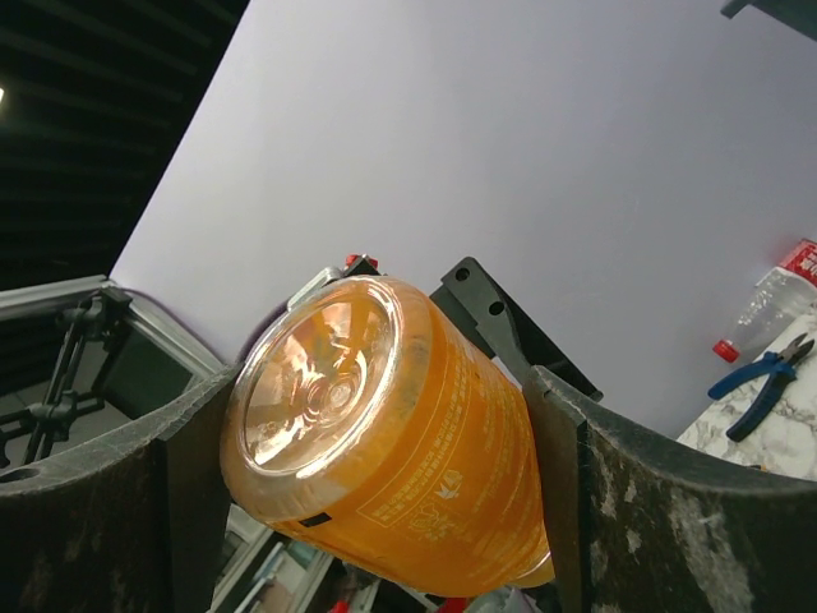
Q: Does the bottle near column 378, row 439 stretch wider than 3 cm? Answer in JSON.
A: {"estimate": true}
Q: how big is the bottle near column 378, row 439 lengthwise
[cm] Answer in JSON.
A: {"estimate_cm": 8.2}
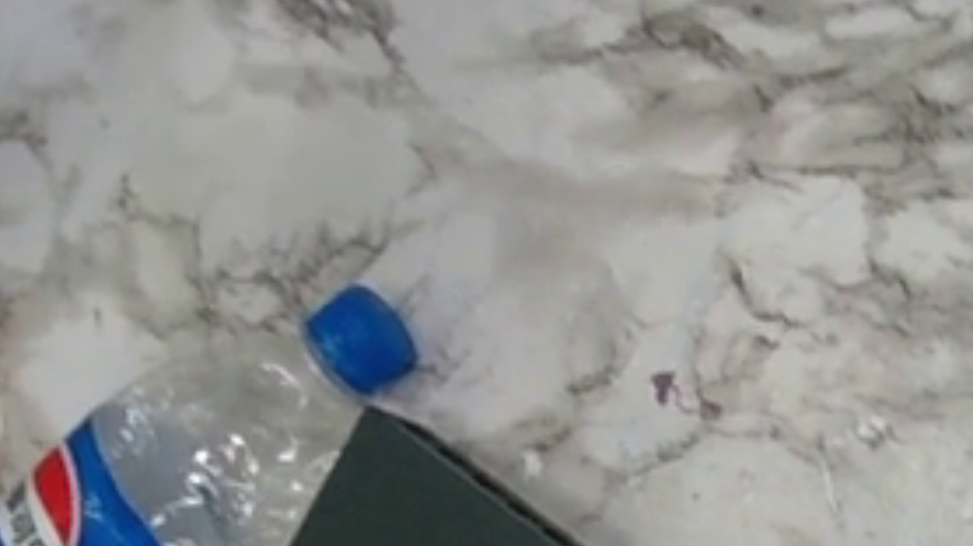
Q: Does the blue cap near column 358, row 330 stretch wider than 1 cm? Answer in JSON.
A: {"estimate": true}
